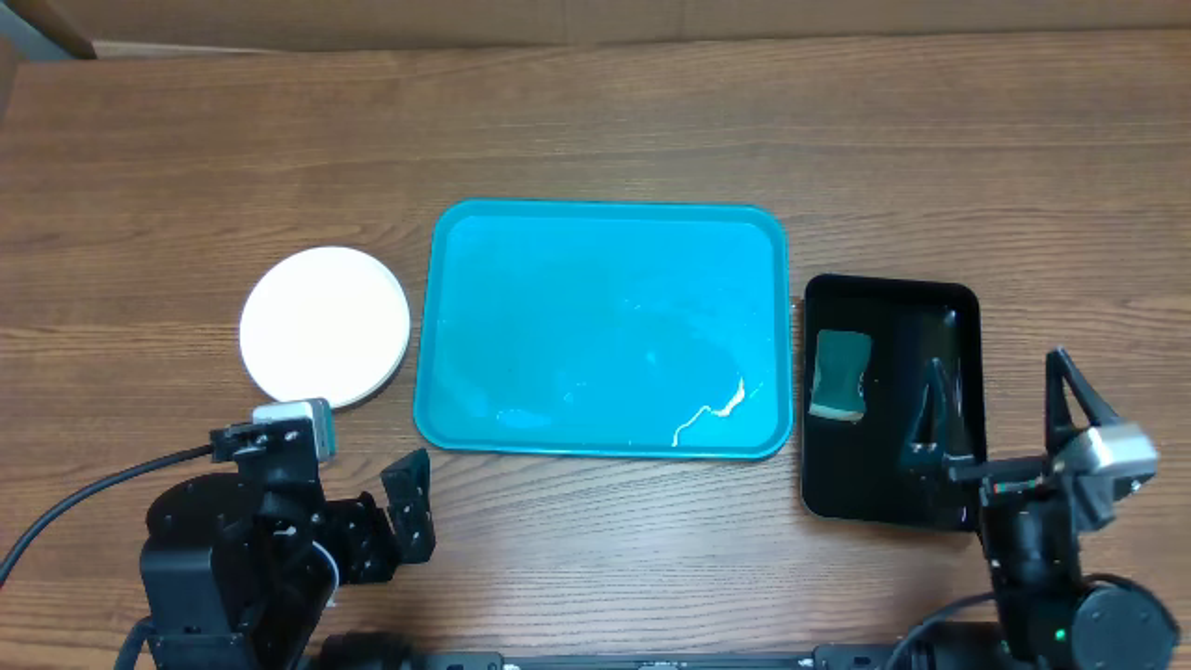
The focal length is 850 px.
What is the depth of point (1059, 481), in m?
0.56
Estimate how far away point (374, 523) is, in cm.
54.1
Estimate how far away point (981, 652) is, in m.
0.68
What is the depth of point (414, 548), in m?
0.57
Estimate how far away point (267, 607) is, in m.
0.47
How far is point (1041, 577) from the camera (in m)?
0.56
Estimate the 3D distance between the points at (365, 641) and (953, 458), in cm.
48.1
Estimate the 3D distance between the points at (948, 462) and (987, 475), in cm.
2.7
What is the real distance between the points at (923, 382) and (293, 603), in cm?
44.1
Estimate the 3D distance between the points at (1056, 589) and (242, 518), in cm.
47.2
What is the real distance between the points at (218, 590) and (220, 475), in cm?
7.1
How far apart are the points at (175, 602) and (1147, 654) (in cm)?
51.8
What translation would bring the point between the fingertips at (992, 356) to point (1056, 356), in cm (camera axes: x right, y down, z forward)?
4.7, 0.0, 0.2
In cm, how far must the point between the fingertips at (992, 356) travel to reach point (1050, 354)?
4.7
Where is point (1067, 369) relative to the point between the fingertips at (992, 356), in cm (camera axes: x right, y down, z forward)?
4.8, 0.9, -0.9
